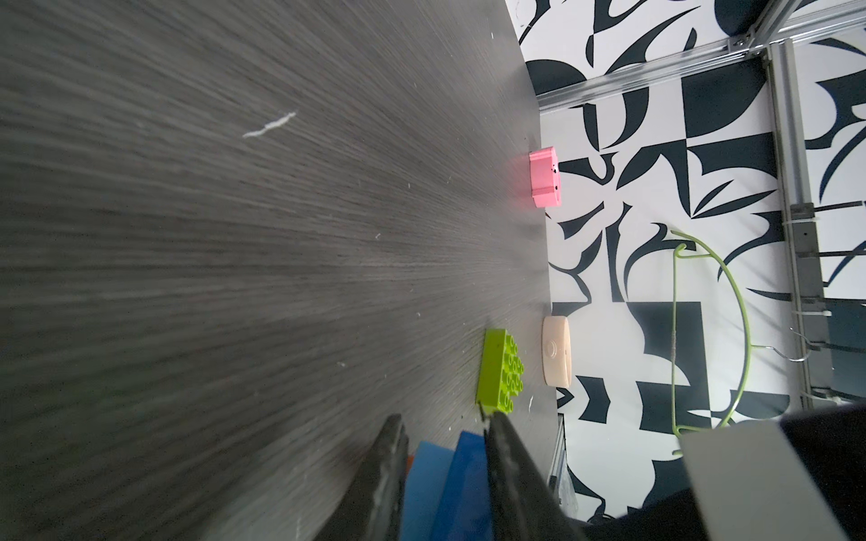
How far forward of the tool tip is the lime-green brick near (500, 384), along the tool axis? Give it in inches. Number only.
4.5
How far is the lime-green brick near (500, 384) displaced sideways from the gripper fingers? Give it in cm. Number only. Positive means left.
-4.9
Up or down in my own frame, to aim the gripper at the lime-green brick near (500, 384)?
down
